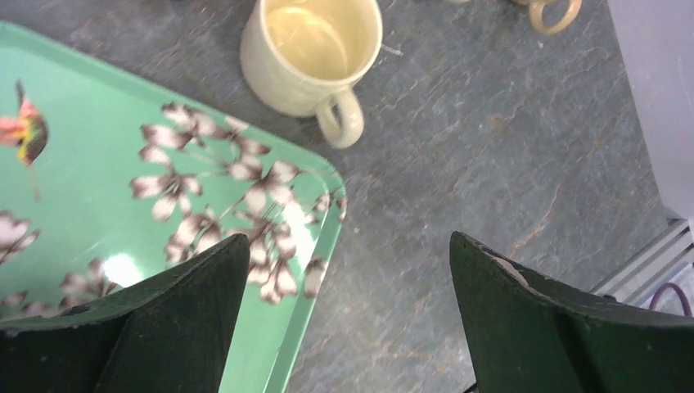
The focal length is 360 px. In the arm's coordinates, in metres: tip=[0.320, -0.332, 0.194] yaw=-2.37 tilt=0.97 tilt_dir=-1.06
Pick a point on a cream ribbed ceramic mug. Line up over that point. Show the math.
Cream ribbed ceramic mug: at (315, 57)
Spot straight below the gripper: (280, 227)
Error right in the picture ~ 0.031 m
Error up in the picture ~ 0.155 m
Picture right, in the arm's axes = (cos(yaw), sin(yaw)) = (cos(-2.37), sin(-2.37)) = (-0.717, -0.697)
Picture up, in the arm's axes = (-sin(yaw), cos(yaw)) = (0.697, -0.717)
Move = error right * picture right + error up * picture up = 0.031 * (-0.717, -0.697) + 0.155 * (0.697, -0.717) = (0.086, -0.133) m
New position = tip + move = (0.320, -0.332) + (0.086, -0.133) = (0.406, -0.465) m
Distance to move = sqrt(0.086**2 + (-0.133)**2) = 0.158 m
Already lined up (within 0.02 m)? 0.158 >= 0.02, so no
